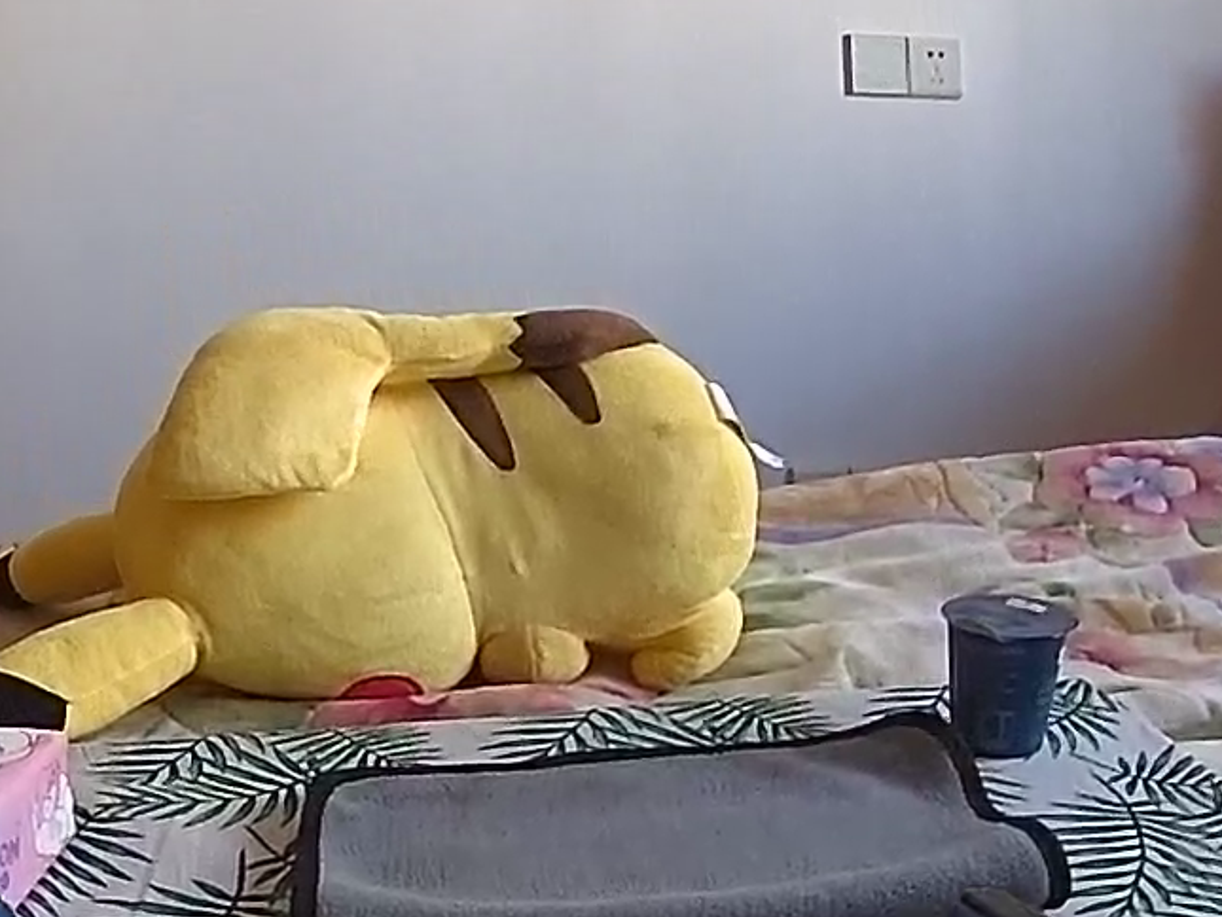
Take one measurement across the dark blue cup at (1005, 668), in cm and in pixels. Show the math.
True size ≈ 8.1 cm
Endpoints: (998, 758), (1011, 596)
Apparent size = sqrt((1011 - 998)^2 + (758 - 596)^2) = 163 px
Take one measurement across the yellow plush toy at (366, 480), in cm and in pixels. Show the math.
True size ≈ 21.7 cm
Endpoints: (353, 311), (382, 676)
Apparent size = sqrt((382 - 353)^2 + (676 - 311)^2) = 366 px
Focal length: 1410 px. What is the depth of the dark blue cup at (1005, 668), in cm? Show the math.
Distance from the camera = focal length * true size / apparent size = 1410 * 8.1 / 163 = 70.1 cm
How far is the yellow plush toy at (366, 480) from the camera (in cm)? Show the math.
Distance from the camera = focal length * true size / apparent size = 1410 * 21.7 / 366 = 83.6 cm
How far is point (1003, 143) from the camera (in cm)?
182.8
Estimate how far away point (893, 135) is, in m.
1.819
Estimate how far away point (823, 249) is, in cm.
185.5
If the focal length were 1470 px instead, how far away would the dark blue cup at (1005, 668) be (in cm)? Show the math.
Distance from the camera = focal length * true size / apparent size = 1470 * 8.1 / 163 = 73.0 cm
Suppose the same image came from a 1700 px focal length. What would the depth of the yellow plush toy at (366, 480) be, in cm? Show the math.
Distance from the camera = focal length * true size / apparent size = 1700 * 21.7 / 366 = 100.8 cm
